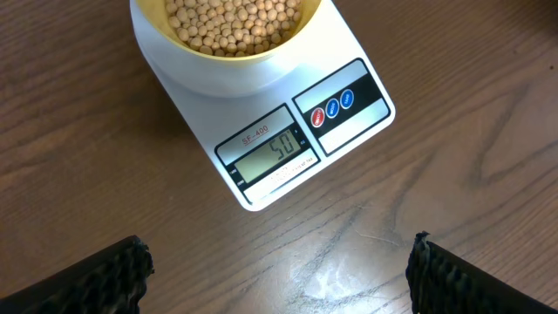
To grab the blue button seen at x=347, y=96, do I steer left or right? Measured against the claw, the blue button seen at x=347, y=96 lies right.
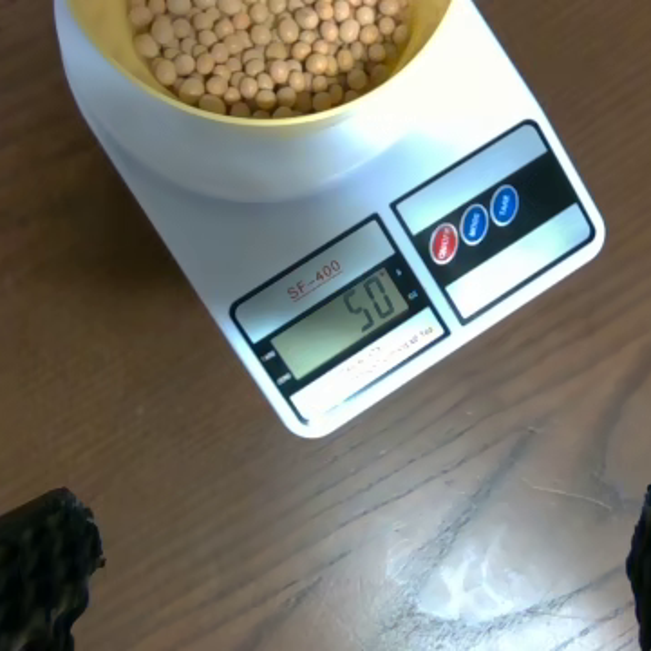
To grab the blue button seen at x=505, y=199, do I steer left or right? Measured against the claw, the blue button seen at x=505, y=199 lies right.
